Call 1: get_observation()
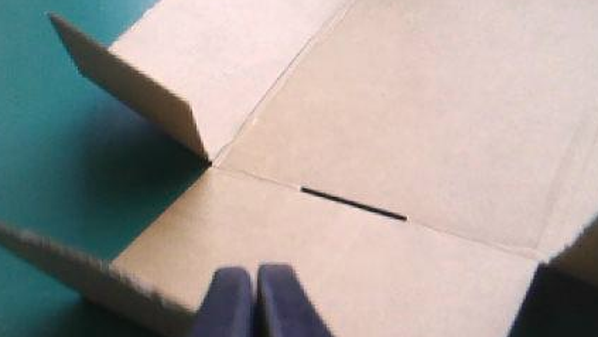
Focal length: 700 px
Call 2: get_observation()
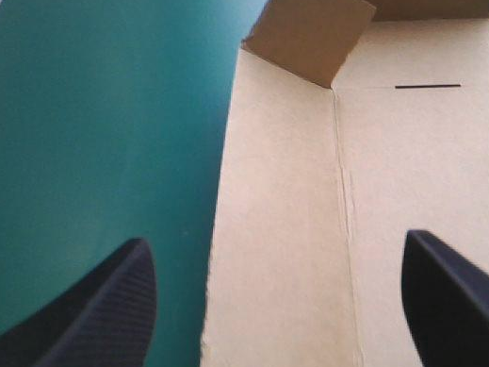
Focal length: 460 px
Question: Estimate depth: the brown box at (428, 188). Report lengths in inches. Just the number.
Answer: 13.8

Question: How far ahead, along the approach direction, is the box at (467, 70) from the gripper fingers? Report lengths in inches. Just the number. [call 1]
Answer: 10.7

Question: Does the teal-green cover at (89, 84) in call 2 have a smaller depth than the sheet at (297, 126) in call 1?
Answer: No.

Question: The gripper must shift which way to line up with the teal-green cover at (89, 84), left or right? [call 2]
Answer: left

